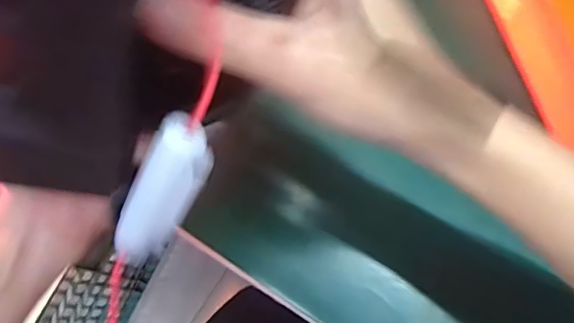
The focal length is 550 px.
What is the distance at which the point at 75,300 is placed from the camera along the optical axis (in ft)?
2.600

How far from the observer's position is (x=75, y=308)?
2.634 feet

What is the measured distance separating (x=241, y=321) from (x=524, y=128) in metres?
0.411

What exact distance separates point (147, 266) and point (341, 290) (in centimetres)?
80.5

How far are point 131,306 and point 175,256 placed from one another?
12.5 cm

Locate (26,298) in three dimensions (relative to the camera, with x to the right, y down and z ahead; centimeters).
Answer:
(-13.4, 7.0, 28.4)

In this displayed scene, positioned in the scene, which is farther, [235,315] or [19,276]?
[235,315]

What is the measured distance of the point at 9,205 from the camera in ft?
0.860

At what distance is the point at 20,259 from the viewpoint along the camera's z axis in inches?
10.63

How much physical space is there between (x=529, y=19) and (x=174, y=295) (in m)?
0.919

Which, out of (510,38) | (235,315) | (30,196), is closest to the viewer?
(30,196)

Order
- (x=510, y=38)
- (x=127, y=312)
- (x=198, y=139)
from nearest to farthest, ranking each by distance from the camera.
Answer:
(x=198, y=139) < (x=510, y=38) < (x=127, y=312)

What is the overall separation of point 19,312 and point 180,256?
822 mm

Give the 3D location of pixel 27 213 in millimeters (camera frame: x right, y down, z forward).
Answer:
(-123, 25, 262)

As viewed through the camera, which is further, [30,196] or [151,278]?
[151,278]

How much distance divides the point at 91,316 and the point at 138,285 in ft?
0.545

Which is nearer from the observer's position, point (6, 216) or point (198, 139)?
point (198, 139)

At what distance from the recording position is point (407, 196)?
1.193ft

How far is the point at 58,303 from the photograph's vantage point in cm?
73.7

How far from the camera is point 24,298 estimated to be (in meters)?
0.282

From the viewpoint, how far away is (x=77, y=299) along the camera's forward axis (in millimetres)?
798

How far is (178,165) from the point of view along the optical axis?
150 mm

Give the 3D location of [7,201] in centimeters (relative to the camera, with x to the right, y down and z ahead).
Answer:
(-13.3, 1.9, 26.2)
